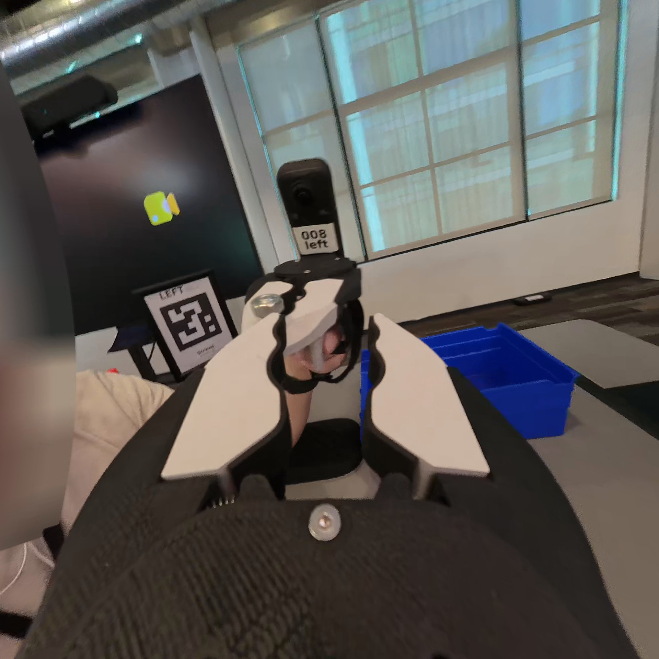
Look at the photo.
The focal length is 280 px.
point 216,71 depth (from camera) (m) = 2.220
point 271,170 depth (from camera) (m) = 2.696
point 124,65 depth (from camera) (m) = 2.426
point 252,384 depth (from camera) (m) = 0.086
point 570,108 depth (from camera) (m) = 2.331
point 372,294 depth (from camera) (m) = 2.936
